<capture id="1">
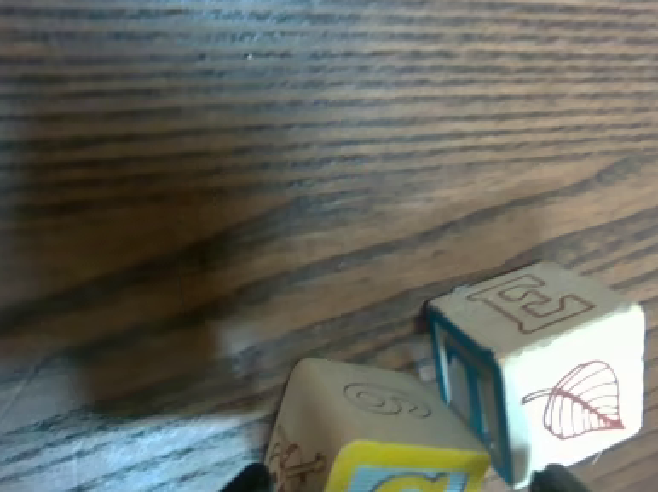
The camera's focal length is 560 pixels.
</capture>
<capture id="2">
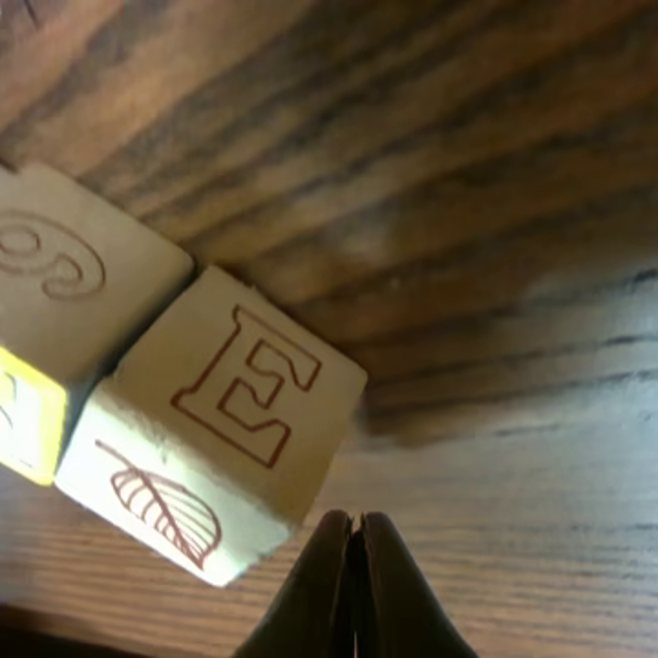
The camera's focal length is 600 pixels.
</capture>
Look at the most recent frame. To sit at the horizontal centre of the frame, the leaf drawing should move right.
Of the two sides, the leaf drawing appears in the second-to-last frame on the right.
